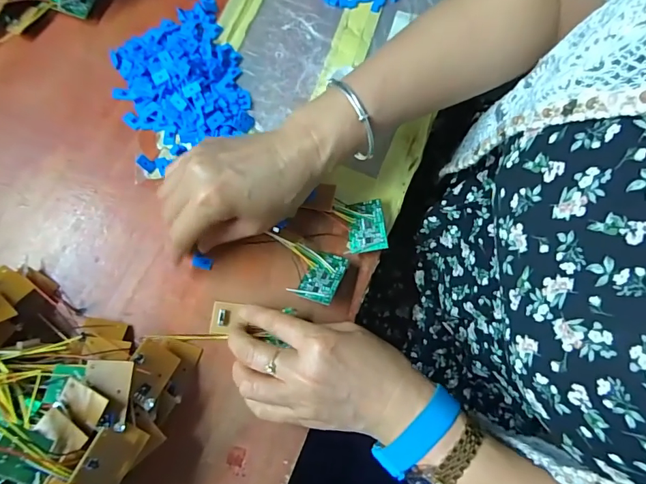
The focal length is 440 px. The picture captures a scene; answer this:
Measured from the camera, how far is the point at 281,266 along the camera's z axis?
0.365 m

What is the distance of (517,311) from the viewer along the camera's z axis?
0.811 ft

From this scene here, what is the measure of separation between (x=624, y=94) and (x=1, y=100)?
46.8cm

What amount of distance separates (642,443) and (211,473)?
0.274m

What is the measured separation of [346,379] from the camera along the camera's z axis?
288 mm

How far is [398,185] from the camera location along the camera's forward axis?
386 millimetres

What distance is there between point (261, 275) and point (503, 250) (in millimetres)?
188

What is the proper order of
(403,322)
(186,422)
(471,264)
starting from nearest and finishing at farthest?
1. (186,422)
2. (471,264)
3. (403,322)

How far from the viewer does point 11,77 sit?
0.395 m

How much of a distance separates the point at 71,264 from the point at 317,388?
23.0cm

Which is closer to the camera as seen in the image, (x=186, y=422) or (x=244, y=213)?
(x=244, y=213)

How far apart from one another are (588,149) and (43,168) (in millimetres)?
404

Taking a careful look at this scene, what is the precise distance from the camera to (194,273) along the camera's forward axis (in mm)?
361

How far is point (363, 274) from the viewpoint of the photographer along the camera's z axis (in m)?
0.370

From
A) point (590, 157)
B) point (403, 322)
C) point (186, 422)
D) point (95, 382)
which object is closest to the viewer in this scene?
point (590, 157)

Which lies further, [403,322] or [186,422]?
[403,322]

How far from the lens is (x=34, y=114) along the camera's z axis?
38.8 centimetres

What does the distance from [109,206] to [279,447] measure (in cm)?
24.1

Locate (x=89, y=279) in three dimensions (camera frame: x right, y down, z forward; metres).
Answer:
(-0.192, 0.031, 0.357)

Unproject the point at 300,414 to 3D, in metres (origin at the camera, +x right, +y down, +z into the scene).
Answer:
(-0.016, 0.118, 0.302)

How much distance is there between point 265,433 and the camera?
0.337m

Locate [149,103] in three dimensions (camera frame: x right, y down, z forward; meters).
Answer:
(-0.152, -0.121, 0.382)
